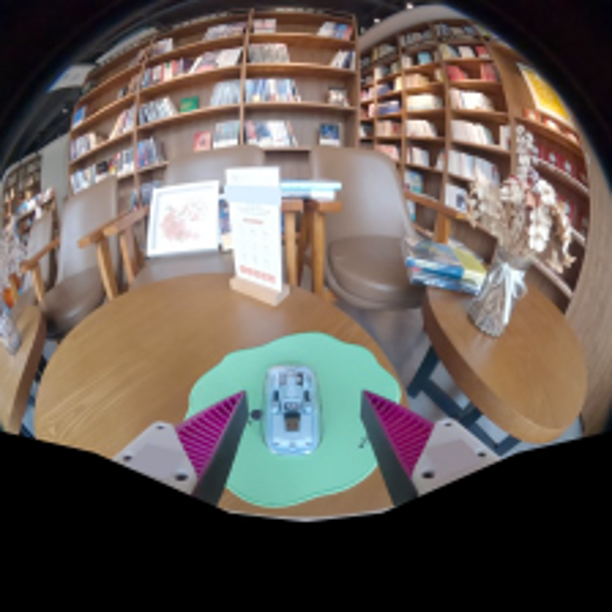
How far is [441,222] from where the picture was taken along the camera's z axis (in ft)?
2.874

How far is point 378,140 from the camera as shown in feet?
9.572

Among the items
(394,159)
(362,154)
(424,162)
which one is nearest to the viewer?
(362,154)

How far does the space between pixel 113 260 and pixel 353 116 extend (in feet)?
6.323

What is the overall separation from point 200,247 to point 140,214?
0.959 feet

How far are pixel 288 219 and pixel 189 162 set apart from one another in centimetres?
57.0

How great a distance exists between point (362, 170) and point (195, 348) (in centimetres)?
98.6

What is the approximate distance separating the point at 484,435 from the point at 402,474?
840 millimetres

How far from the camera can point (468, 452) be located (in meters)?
0.066

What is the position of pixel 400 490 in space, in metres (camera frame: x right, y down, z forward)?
(0.037, 0.073, 0.067)

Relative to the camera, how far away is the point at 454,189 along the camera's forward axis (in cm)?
177.9

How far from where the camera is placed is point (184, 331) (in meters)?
0.332

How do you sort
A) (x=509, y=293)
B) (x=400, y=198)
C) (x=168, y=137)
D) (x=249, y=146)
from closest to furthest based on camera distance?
(x=509, y=293) → (x=249, y=146) → (x=400, y=198) → (x=168, y=137)

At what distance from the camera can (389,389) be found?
0.865 ft

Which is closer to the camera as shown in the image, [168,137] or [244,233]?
[244,233]

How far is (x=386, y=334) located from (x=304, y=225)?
0.695 meters

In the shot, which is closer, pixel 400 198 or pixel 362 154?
pixel 362 154

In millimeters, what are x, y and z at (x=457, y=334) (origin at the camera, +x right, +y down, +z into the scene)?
(258, 51, 348)

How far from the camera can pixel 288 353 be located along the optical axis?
0.309 metres

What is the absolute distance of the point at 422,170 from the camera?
7.939 feet

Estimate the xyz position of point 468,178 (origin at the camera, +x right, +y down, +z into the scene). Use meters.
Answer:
(1.461, -1.136, 1.539)

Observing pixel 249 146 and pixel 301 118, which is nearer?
pixel 249 146

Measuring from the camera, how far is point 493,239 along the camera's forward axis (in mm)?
1616
